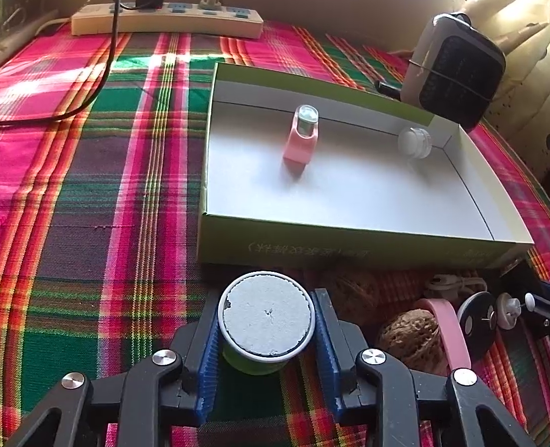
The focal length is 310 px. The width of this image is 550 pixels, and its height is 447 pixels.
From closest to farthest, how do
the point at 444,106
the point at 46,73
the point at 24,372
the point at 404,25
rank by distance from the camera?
the point at 24,372
the point at 46,73
the point at 444,106
the point at 404,25

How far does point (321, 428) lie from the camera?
0.357 feet

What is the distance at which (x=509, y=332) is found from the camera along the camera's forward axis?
16.5cm

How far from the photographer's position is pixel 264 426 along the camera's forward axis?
0.105 meters

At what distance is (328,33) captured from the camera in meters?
0.483

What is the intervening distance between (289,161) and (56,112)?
17.9 centimetres

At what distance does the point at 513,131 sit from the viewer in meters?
0.615

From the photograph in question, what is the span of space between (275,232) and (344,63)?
0.352 m

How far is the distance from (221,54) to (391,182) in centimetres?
22.2

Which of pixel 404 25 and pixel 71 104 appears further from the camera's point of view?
pixel 404 25

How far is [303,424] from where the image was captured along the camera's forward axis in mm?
109

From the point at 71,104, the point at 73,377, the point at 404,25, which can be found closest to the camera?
the point at 73,377

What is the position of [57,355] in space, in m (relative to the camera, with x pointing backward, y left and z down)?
(-0.097, 0.090, 0.056)

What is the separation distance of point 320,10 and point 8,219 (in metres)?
0.569

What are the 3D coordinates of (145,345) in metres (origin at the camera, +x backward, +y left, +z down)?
(-0.113, 0.053, 0.051)

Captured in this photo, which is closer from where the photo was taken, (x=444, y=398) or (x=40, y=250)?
(x=444, y=398)

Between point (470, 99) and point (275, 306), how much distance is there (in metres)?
0.341

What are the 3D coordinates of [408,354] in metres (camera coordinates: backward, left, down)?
(-0.116, -0.058, 0.057)

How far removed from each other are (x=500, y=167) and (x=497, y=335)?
273 millimetres

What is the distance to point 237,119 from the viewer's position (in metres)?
0.218

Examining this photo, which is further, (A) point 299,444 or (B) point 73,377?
(A) point 299,444

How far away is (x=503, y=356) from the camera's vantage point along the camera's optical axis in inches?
5.95

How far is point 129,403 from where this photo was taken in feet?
0.189
